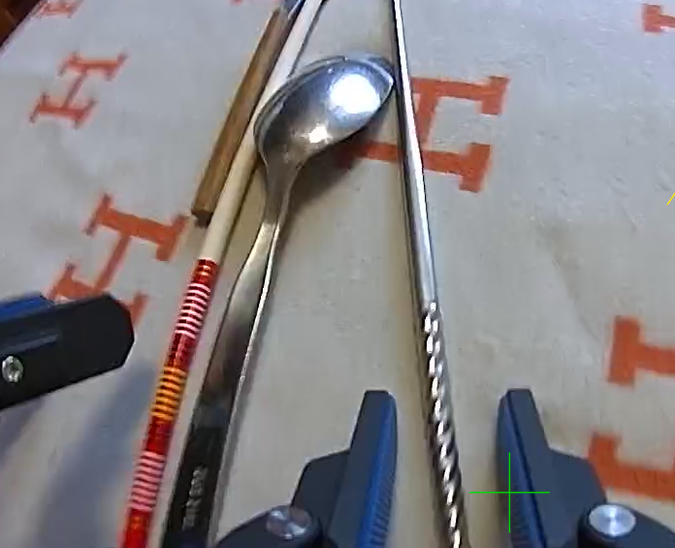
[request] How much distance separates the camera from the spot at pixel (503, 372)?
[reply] Somewhere near 129 mm.
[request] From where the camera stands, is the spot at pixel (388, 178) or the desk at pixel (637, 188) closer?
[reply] The desk at pixel (637, 188) is closest.
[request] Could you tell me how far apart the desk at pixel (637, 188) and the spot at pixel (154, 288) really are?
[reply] It comes to 141 mm.
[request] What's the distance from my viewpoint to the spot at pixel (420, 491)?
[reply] Looks like 123 mm.
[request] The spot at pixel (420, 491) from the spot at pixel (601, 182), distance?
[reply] 91 mm or so.
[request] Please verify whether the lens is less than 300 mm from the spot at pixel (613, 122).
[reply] yes
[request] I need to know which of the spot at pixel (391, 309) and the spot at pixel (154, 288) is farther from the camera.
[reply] That would be the spot at pixel (154, 288).
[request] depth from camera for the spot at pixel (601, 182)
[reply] It's about 144 mm away.
